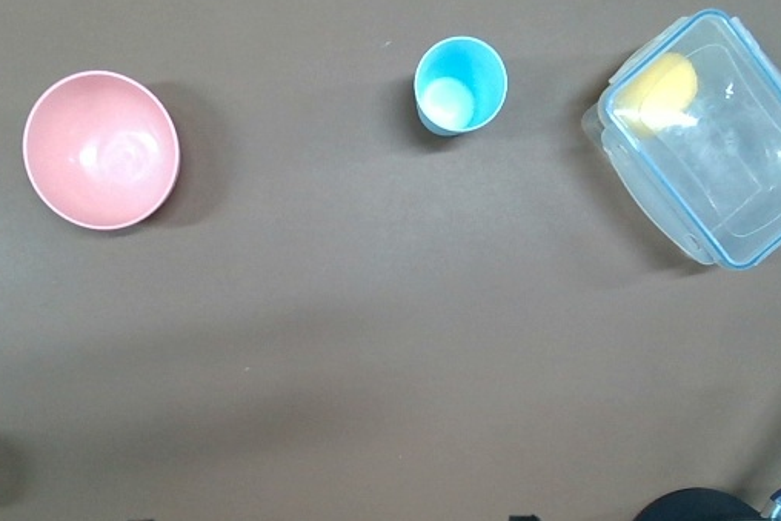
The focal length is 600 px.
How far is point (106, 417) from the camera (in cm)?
59.2
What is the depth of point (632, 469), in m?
0.608
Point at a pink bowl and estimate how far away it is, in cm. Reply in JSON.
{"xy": [100, 137], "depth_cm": 54.8}
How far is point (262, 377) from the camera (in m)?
0.590
